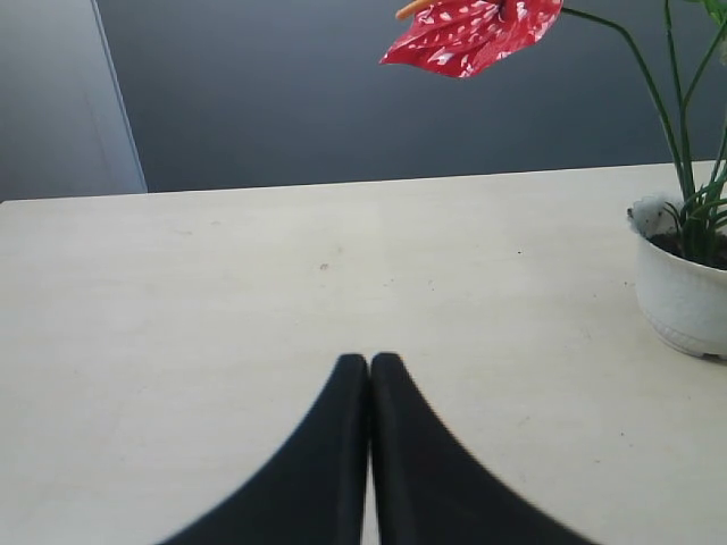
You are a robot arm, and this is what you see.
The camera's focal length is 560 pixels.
1. Camera distance of the pot located at (683, 290)?
39.4 centimetres
2. camera to the spot at (323, 460) distance pls
7.6 centimetres
3. Tell which is farther away: the spot at (608, 380) or the red bloom located at (471, 32).
The spot at (608, 380)
4. Checking: how far is the red bloom located at (471, 32) from the pot located at (683, 290)?
23.3 centimetres
5. Please compare the spot at (193, 483) and the spot at (80, 275) and say which is nearer to the camera.
The spot at (193, 483)
6. depth of the spot at (498, 109)
101.1 centimetres
